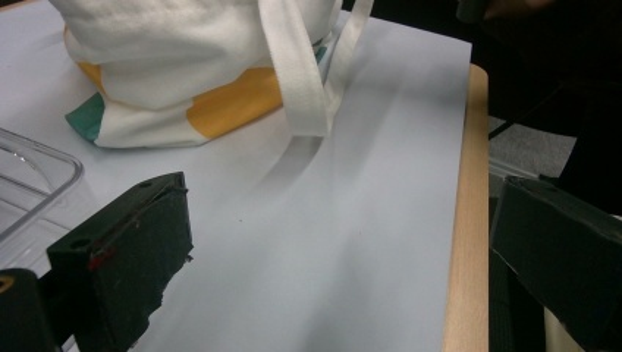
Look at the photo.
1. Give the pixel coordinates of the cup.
not in this picture
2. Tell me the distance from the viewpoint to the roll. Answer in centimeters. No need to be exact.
roll not found
3. How far away from the viewer does the loose strap sit, in centimeters? No need to be exact.
18 cm
4. In this picture, how far from the camera is the spot at pixel x=451, y=50, in centimeters? No need to be exact.
42 cm
5. Please tell me the depth of the spot at pixel x=277, y=266 as seen from the camera. Answer in centimeters. No need to be exact.
19 cm
